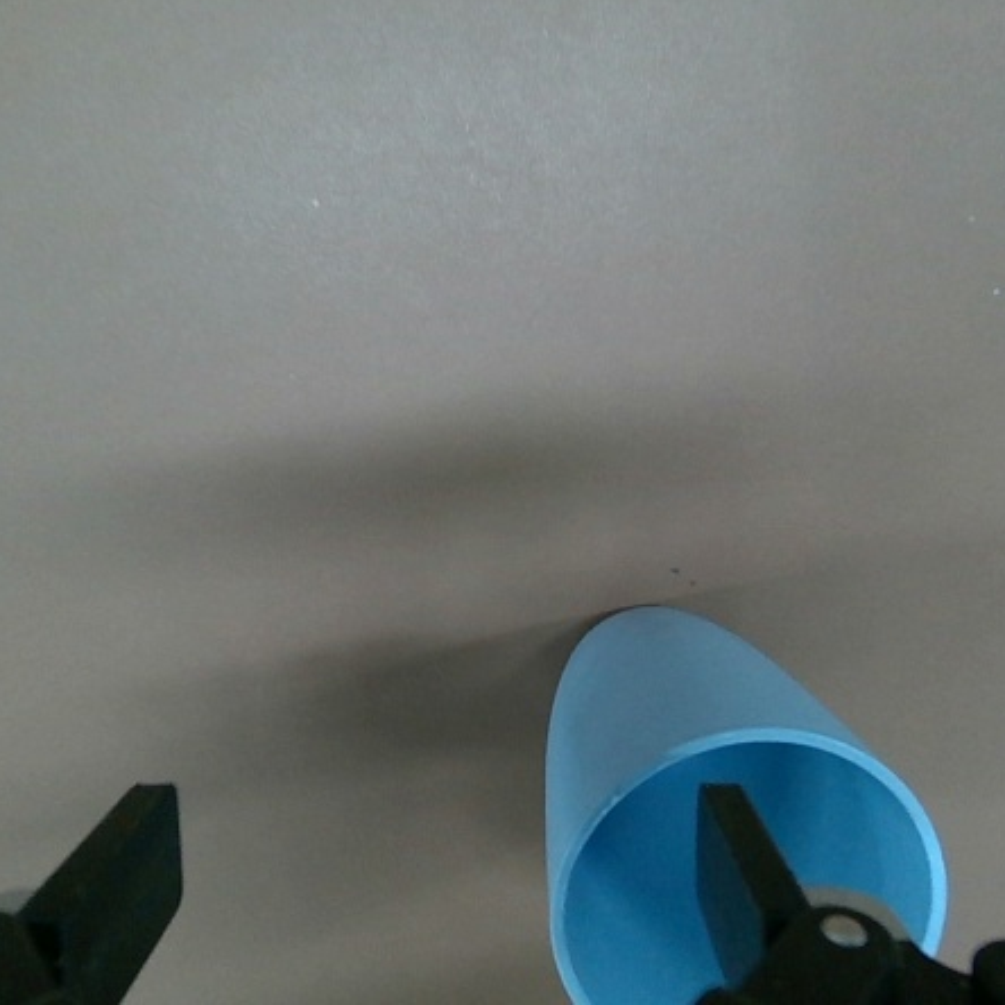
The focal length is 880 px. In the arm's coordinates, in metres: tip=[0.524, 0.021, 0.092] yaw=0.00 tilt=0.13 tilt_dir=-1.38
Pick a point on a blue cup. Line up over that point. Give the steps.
Blue cup: pixel (666, 705)
Going straight down, the gripper lands at: (452, 614)
Offset right in the picture ≈ 0.048 m
Offset up in the picture ≈ 0.007 m (measured parallel to the ground, though from here the point appears below the landing spot)
Picture right, in the arm's axes = (cos(yaw), sin(yaw)) = (cos(0.00), sin(0.00)) = (1.000, 0.000)
Picture up, in the arm's axes = (-sin(yaw), cos(yaw)) = (0.000, 1.000)
Move = offset right × picture right + offset up × picture up = 0.048 × (1.000, 0.000) + 0.007 × (0.000, 1.000) = (0.048, 0.007) m
New position = tip + move = (0.524, 0.021) + (0.048, 0.007) = (0.572, 0.028) m
Length of the move = √(0.048² + 0.007²) = 0.049 m
Lined up before moving (within 0.02 m)? 0.049 ≥ 0.02, so no
